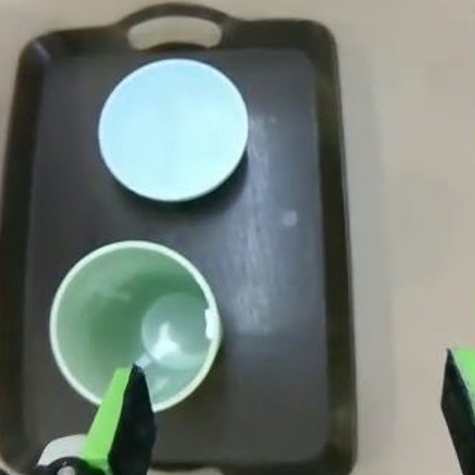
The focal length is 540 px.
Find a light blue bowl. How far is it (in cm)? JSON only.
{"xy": [172, 126], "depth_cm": 40.6}
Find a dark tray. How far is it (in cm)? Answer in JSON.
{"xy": [272, 417], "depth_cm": 40.1}
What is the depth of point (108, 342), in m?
0.336
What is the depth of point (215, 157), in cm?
39.7
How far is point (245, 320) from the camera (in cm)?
42.0
